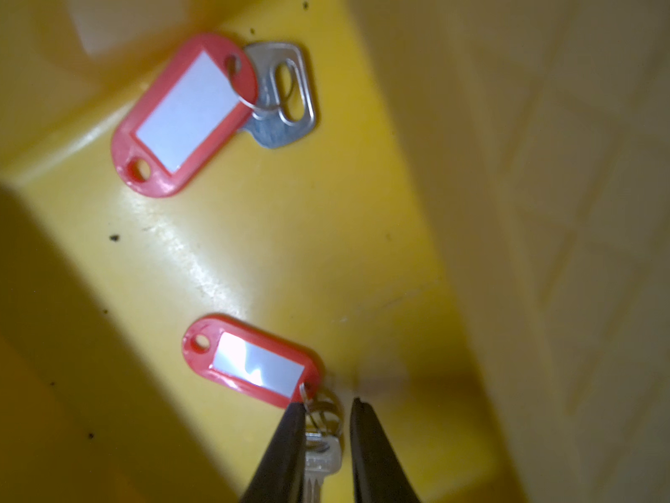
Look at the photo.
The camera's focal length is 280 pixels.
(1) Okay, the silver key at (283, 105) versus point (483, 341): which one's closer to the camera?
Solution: The silver key at (283, 105) is closer.
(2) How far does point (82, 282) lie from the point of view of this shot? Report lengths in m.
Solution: 0.090 m.
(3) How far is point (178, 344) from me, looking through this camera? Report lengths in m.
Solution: I'd estimate 0.097 m.
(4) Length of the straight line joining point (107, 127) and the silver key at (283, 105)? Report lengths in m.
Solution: My estimate is 0.051 m.
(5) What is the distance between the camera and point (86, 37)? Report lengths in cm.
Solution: Roughly 5.9 cm from the viewpoint.
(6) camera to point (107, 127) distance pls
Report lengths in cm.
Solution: It's about 8.0 cm away.
